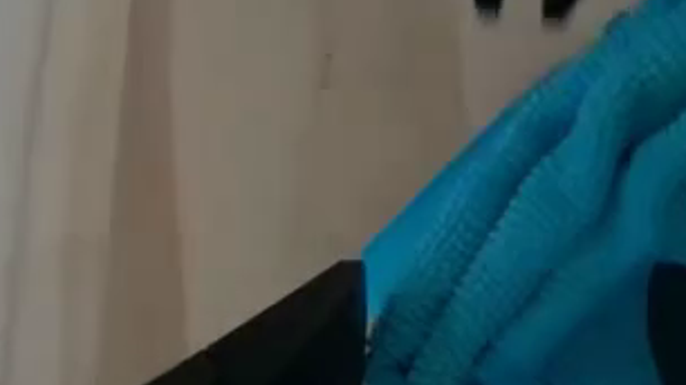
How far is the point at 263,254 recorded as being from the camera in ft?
0.57

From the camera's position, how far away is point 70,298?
0.19 meters

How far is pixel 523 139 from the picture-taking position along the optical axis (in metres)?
0.11

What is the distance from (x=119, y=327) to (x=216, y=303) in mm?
25

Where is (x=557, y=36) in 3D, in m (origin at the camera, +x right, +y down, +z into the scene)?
(0.052, -0.038, 0.169)

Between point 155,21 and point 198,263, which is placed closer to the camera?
point 198,263

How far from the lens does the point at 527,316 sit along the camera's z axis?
10.5cm

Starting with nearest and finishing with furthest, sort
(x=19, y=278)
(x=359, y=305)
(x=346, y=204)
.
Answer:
(x=359, y=305) → (x=346, y=204) → (x=19, y=278)

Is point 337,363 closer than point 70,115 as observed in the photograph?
Yes

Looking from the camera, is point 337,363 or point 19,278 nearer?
point 337,363

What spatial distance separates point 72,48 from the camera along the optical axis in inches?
8.52

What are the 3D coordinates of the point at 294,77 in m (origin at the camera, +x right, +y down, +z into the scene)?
(-0.011, -0.030, 0.189)

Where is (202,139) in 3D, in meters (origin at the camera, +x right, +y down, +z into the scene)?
(-0.035, -0.013, 0.192)

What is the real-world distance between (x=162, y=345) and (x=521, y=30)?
11.3 cm

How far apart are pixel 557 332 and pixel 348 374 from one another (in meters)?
0.03

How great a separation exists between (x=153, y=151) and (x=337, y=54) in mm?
53

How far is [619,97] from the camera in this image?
0.10m

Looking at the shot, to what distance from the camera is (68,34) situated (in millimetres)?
219

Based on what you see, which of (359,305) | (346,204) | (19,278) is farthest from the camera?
(19,278)

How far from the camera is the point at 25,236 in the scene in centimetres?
19.9

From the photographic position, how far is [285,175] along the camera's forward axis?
7.10 inches

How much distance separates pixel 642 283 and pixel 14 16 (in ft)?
0.65

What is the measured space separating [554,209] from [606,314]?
0.060 feet
